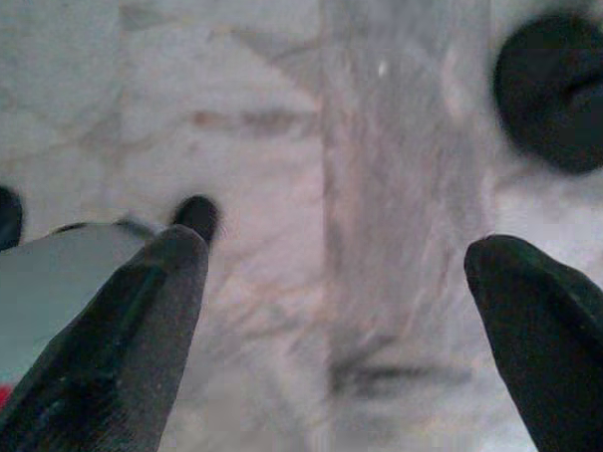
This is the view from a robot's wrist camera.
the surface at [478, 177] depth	28 inches
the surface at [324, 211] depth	27 inches
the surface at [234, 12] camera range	25 inches
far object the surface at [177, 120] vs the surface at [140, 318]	The surface at [177, 120]
